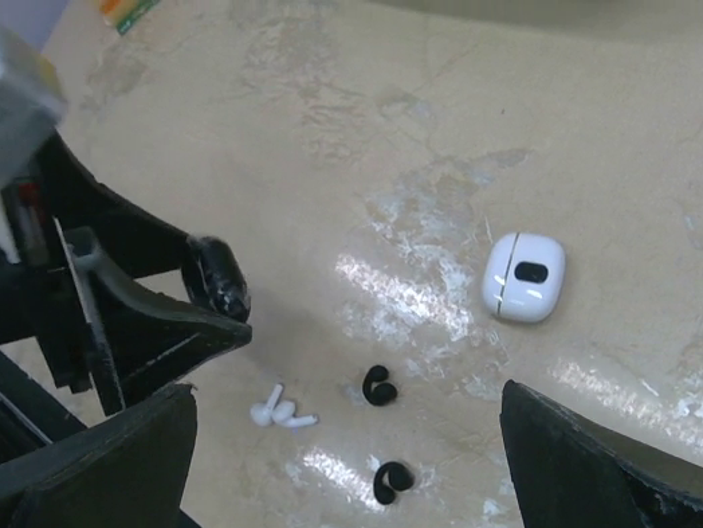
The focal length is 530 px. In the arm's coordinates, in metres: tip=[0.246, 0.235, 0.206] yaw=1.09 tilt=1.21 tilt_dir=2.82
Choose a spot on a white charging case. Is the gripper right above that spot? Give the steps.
White charging case: pixel (523, 276)
Spot straight below the gripper: (475, 447)
Offset right in the picture ≈ 0.040 m
Offset up in the picture ≈ 0.095 m
Picture right, in the arm's axes = (cos(yaw), sin(yaw)) = (cos(1.09), sin(1.09)) = (0.462, 0.887)
Picture up, in the arm's axes = (-sin(yaw), cos(yaw)) = (-0.887, 0.462)
Move = offset right * picture right + offset up * picture up = 0.040 * (0.462, 0.887) + 0.095 * (-0.887, 0.462) = (-0.066, 0.079) m
Target = tip + move = (0.246, 0.235) + (-0.066, 0.079) = (0.180, 0.314) m
Distance to move = sqrt((-0.066)^2 + 0.079^2) = 0.103 m
Lined up (within 0.02 m)? 0.103 >= 0.02, so no
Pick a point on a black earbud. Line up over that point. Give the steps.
Black earbud: pixel (381, 395)
Spot straight below the gripper: (475, 447)
Offset right in the picture ≈ -0.055 m
Offset up in the picture ≈ 0.034 m
Picture right, in the arm's axes = (cos(yaw), sin(yaw)) = (cos(1.09), sin(1.09)) = (0.462, 0.887)
Picture up, in the arm's axes = (-sin(yaw), cos(yaw)) = (-0.887, 0.462)
Move = offset right * picture right + offset up * picture up = -0.055 * (0.462, 0.887) + 0.034 * (-0.887, 0.462) = (-0.056, -0.033) m
Target = tip + move = (0.246, 0.235) + (-0.056, -0.033) = (0.190, 0.202) m
Distance to move = sqrt((-0.056)^2 + (-0.033)^2) = 0.065 m
Lined up to begin with (within 0.02 m)? 0.065 >= 0.02, so no
